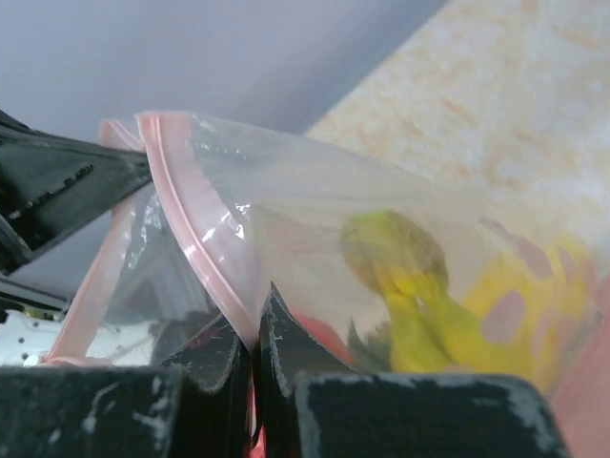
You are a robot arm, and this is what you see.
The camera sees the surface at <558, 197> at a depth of 440 millimetres.
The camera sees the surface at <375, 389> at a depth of 34 millimetres.
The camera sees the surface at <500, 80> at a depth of 524 millimetres.
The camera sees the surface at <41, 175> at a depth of 199 millimetres.
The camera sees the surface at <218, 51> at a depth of 559 millimetres.
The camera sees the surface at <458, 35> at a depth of 581 millimetres.
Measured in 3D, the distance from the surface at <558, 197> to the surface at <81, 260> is 684 millimetres.
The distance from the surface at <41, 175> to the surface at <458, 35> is 566 millimetres.
